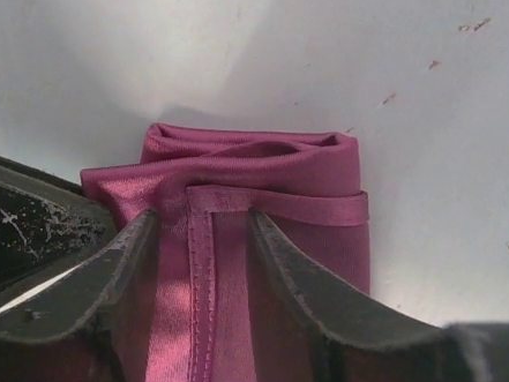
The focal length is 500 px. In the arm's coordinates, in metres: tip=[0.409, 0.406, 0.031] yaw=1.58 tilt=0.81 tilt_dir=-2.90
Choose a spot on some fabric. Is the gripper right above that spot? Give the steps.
Fabric: pixel (210, 174)
Where the gripper would land: (202, 219)
Error right in the picture ≈ 0.003 m
Error up in the picture ≈ 0.014 m
Picture right, in the arm's axes = (cos(yaw), sin(yaw)) = (cos(1.58), sin(1.58)) = (-0.009, 1.000)
Picture up, in the arm's axes = (-sin(yaw), cos(yaw)) = (-1.000, -0.009)
Move = error right · picture right + error up · picture up = 0.003 · (-0.009, 1.000) + 0.014 · (-1.000, -0.009) = (-0.014, 0.003) m
Goal = tip + move = (0.409, 0.406) + (-0.014, 0.003) = (0.395, 0.409) m
Distance to move = √((-0.014)² + 0.003²) = 0.014 m
Lined up (within 0.02 m)? 0.014 < 0.02, so yes
